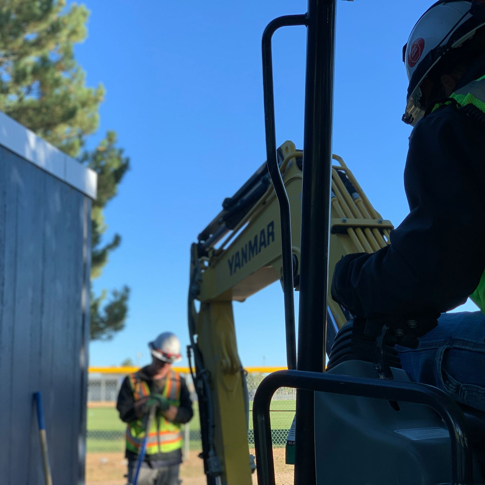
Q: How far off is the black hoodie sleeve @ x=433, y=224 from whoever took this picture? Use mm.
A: 1842 mm
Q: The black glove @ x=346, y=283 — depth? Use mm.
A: 1972 mm
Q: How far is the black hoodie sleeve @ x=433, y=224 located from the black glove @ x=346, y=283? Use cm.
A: 22.3 cm
